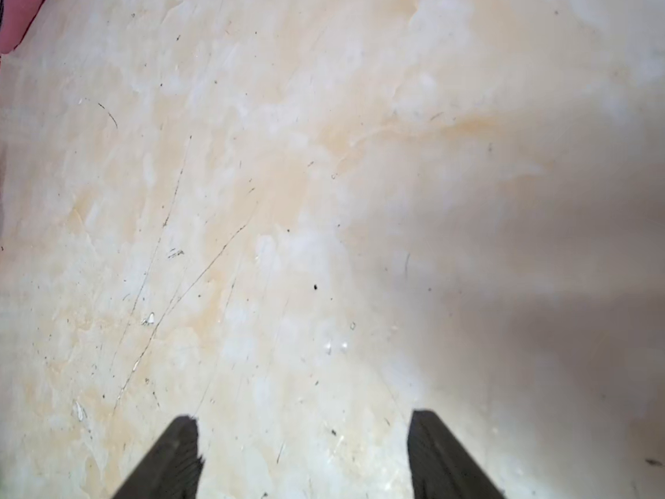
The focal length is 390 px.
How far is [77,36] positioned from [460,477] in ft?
1.498

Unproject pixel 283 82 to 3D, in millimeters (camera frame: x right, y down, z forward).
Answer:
(-25, -78, 190)

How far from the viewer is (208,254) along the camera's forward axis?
212 millimetres

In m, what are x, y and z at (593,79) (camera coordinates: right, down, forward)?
(0.076, -0.047, 0.120)

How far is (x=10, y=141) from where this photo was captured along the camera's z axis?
45.1 centimetres

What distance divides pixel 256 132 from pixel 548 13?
0.130 meters

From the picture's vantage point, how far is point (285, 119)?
0.187 meters

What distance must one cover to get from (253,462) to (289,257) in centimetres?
9.0

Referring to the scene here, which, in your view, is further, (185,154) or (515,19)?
(185,154)

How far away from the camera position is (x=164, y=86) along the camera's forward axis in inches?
9.96

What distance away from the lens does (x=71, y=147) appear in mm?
336

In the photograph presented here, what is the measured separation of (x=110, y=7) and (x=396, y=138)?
31.4 cm

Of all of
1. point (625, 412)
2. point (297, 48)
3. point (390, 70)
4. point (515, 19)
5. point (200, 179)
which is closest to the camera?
point (625, 412)

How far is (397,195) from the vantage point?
15.2cm

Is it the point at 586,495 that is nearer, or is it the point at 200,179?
the point at 586,495

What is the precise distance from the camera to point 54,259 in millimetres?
340

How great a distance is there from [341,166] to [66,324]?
286 mm

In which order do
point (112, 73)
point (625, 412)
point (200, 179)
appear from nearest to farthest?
point (625, 412) < point (200, 179) < point (112, 73)

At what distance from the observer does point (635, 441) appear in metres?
0.110

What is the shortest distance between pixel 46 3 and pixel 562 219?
57.2cm

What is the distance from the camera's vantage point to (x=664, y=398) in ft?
0.354

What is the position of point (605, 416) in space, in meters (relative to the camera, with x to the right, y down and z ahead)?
(0.072, 0.041, 0.114)

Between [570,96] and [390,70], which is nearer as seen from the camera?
[570,96]
